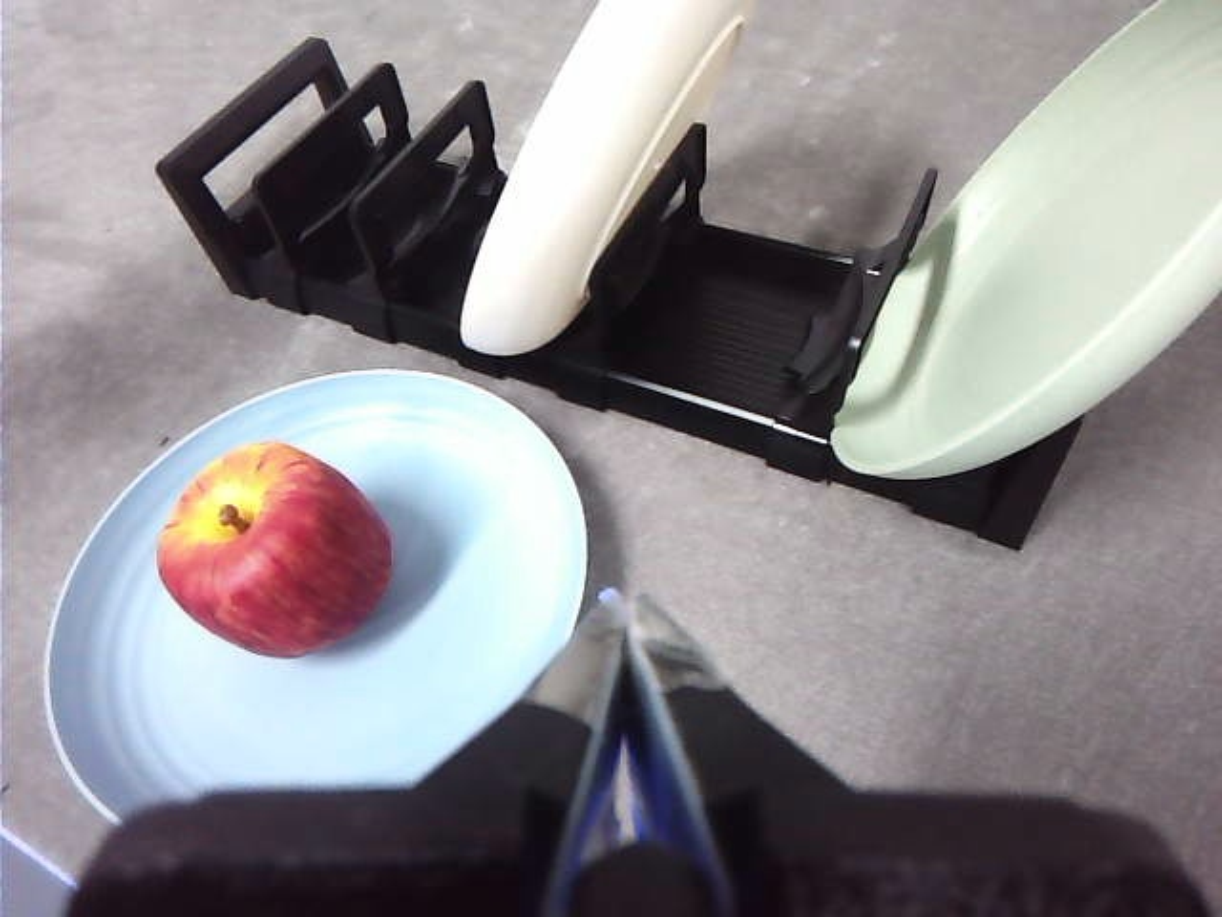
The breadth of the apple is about 7.5cm.
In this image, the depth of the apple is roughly 27.8cm.
